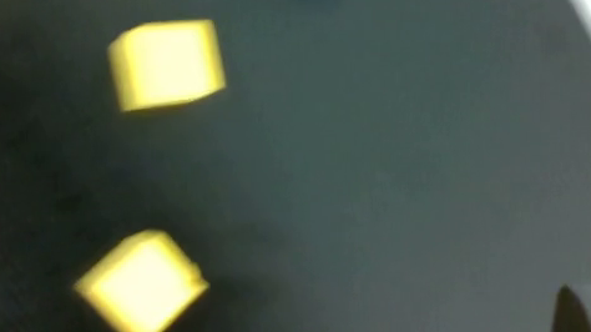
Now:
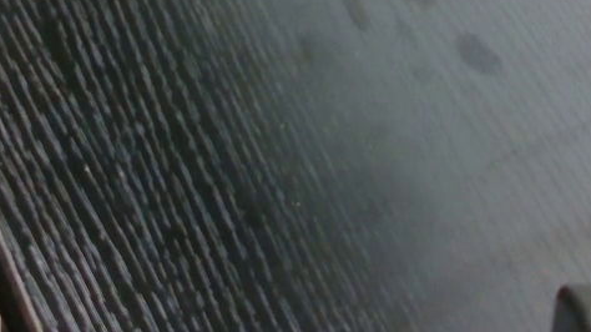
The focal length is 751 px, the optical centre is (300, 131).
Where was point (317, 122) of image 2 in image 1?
out of view
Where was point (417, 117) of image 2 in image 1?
out of view
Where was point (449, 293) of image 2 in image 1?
out of view
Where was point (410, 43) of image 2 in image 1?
out of view
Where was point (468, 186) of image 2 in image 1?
out of view
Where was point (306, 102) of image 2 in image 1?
out of view
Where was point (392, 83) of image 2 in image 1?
out of view
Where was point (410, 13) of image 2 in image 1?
out of view
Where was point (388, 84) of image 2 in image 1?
out of view
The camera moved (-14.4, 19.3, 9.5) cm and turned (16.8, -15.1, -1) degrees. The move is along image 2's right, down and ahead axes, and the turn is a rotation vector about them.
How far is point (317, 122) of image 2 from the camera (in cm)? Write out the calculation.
In image 1: out of view, so can't triangulate
Depth ~ 21.5 cm
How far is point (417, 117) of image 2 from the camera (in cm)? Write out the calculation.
In image 1: out of view, so can't triangulate
Depth ~ 22.5 cm
